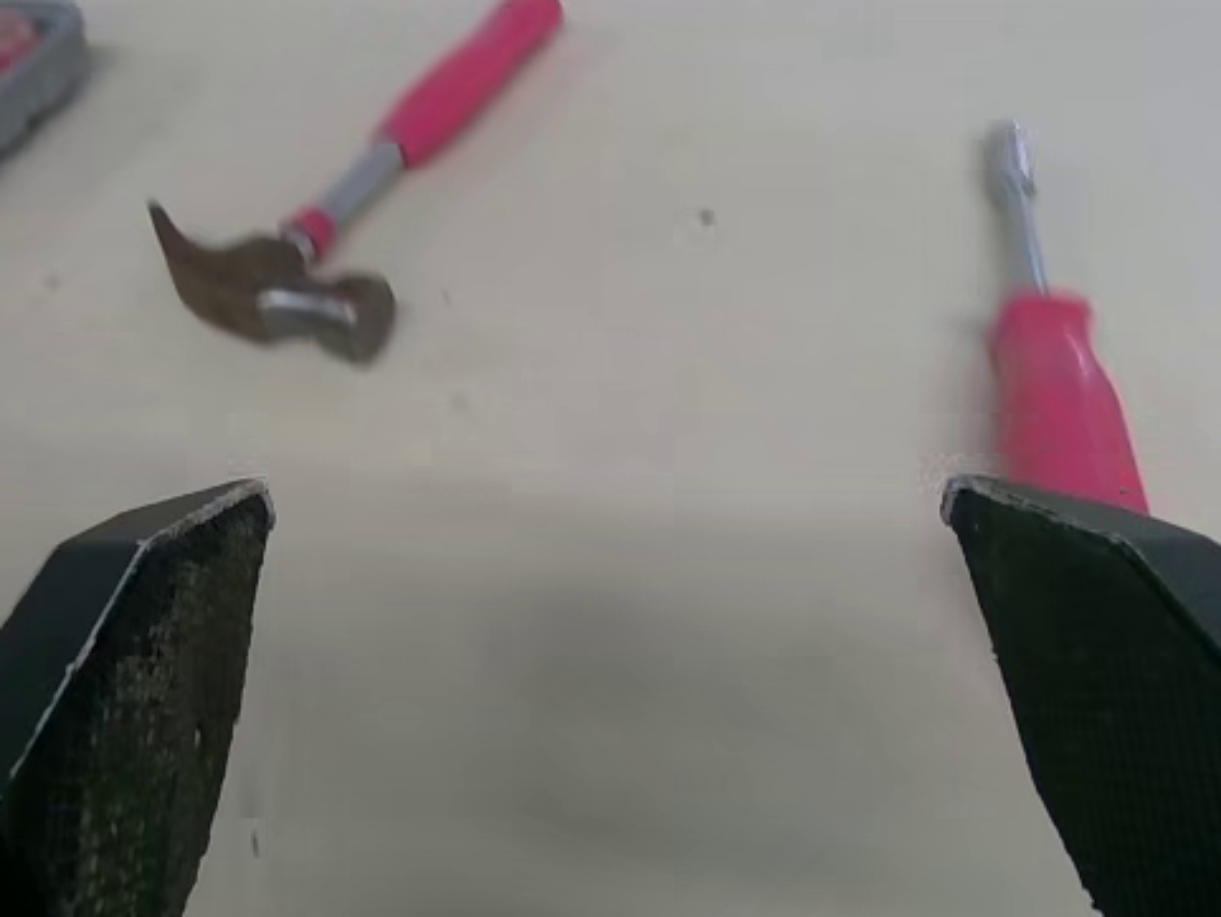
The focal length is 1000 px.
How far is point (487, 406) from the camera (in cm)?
20.8
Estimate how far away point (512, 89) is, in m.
0.301
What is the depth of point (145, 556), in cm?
7.3
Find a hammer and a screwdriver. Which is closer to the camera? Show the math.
Hammer: at (249, 287), depth ≈ 23.0 cm
Screwdriver: at (1065, 442), depth ≈ 17.8 cm
Comparison: 17.8 < 23.0
Closer: screwdriver
